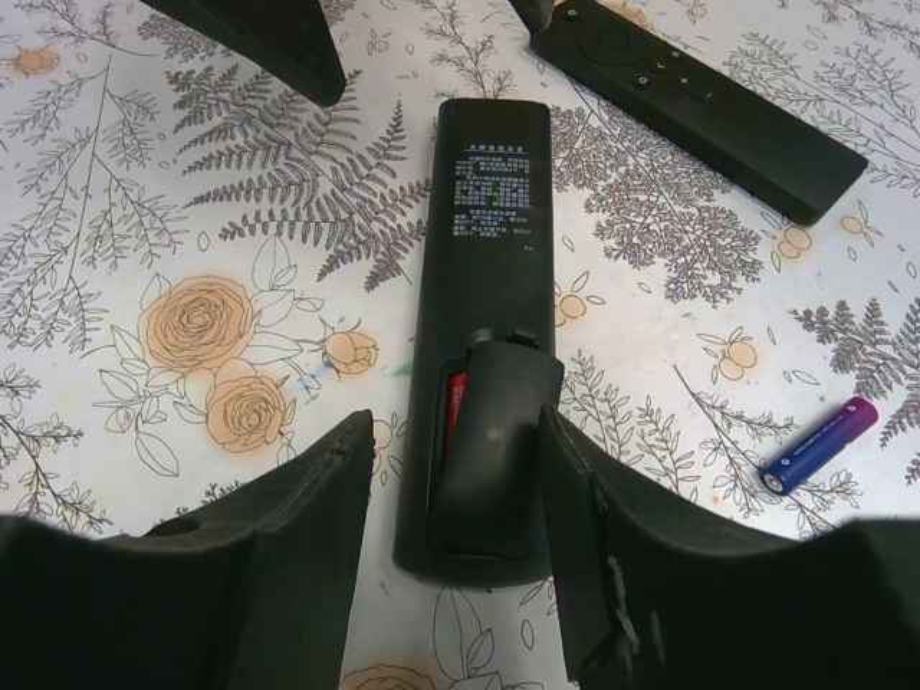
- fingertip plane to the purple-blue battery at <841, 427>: 1.3 centimetres.
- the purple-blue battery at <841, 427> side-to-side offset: 12.0 centimetres right.
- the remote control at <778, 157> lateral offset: 12.5 centimetres right.
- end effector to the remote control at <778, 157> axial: 11.8 centimetres.
